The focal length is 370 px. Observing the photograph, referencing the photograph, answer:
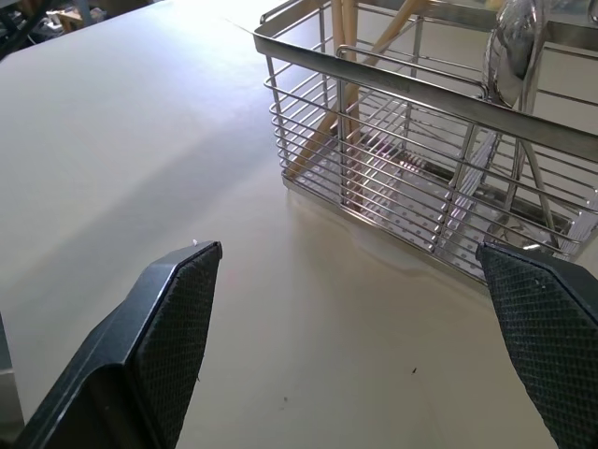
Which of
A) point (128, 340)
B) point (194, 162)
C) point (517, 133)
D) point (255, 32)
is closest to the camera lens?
point (128, 340)

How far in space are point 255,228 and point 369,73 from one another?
0.564ft

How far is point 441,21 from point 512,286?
0.224m

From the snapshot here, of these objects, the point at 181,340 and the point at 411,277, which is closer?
the point at 181,340

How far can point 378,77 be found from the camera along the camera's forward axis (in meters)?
0.178

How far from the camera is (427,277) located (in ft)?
0.873

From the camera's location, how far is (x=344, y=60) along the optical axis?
0.190m

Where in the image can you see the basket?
(392, 179)

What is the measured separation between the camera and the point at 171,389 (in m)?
0.067

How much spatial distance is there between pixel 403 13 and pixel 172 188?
0.249 metres

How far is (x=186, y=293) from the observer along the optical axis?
0.077m

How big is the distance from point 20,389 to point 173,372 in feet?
0.854

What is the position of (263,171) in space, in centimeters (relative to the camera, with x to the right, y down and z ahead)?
(-3.0, -5.2, 36.4)

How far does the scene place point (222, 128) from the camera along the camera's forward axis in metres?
0.415

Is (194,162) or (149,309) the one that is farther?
(194,162)

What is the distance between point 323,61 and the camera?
0.649ft

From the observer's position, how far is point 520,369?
0.081m

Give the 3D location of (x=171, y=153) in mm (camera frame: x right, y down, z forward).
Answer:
(-132, -76, 395)
